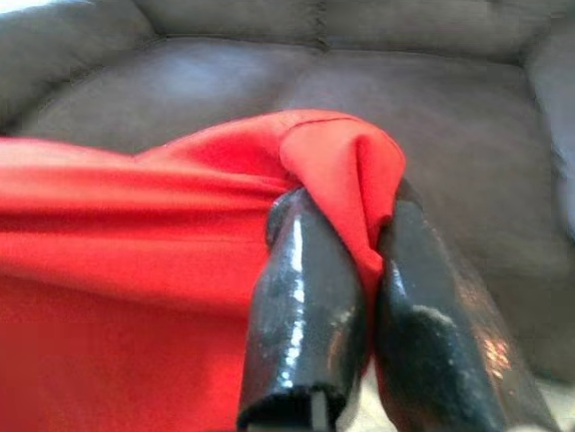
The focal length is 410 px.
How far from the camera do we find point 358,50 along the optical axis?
92.8 centimetres

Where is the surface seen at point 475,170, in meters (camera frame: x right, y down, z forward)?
(0.267, -0.065, 0.566)

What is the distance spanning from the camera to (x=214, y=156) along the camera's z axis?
113 mm

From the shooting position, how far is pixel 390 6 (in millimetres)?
873

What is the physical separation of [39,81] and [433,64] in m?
0.827

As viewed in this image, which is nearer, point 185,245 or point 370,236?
point 370,236

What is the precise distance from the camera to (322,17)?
950 millimetres

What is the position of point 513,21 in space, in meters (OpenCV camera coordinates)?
(0.471, -0.405, 0.818)

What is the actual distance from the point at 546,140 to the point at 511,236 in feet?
0.646

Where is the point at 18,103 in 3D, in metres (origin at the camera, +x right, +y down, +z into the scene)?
(-0.549, -0.229, 0.823)

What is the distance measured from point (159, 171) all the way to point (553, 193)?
0.580 meters

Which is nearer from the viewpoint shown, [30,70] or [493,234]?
[493,234]

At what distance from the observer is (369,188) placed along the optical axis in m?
0.066

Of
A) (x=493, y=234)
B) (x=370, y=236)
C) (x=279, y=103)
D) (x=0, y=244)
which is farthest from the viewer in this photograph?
(x=279, y=103)

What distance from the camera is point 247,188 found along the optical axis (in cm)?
10.1

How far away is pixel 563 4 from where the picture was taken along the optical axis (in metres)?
0.791

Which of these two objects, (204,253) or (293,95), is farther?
(293,95)

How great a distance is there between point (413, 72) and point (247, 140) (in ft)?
2.579

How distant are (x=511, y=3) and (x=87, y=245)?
3.231 ft

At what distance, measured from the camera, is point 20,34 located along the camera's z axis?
33.21 inches

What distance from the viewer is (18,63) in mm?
822

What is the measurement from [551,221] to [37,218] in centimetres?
57.7

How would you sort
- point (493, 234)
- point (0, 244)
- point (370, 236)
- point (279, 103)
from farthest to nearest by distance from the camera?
1. point (279, 103)
2. point (493, 234)
3. point (0, 244)
4. point (370, 236)
